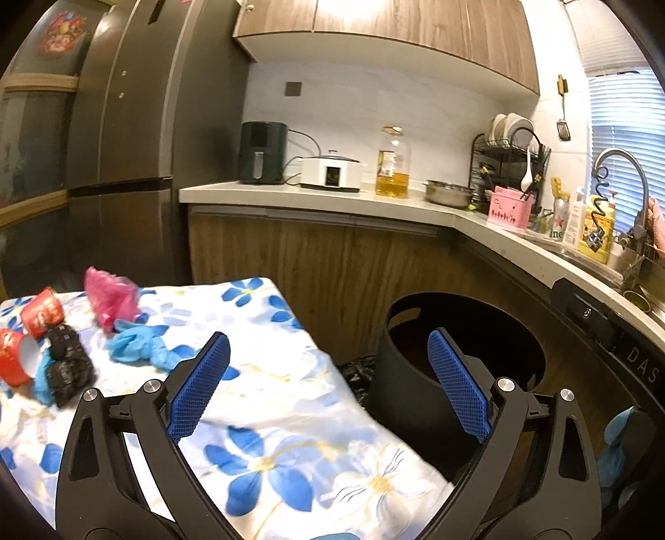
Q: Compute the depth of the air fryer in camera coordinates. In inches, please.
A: 40 inches.
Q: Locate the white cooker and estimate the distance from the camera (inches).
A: (x=331, y=170), 39 inches
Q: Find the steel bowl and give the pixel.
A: (x=448, y=192)
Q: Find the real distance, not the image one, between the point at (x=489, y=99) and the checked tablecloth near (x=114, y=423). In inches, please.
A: No checked tablecloth in view.
